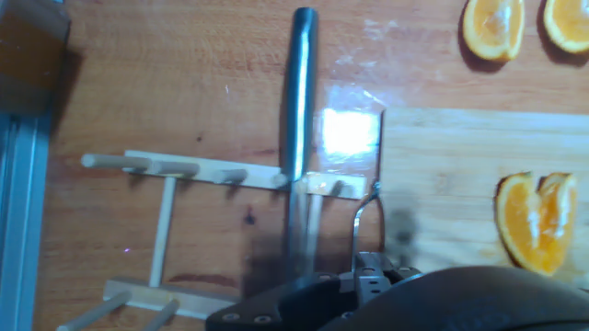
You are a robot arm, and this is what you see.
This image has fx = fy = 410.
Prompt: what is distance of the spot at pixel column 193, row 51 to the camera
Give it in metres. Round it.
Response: Estimated at 0.39 metres.

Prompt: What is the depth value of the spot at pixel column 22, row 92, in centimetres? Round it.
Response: It's about 35 centimetres away.

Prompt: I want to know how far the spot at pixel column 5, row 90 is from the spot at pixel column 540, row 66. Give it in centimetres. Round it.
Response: It comes to 45 centimetres.

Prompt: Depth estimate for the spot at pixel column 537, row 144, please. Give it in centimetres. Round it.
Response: Maybe 35 centimetres.

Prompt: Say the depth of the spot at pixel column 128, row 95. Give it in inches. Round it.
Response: 15 inches or so.

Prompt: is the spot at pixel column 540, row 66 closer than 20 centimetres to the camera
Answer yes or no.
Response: no

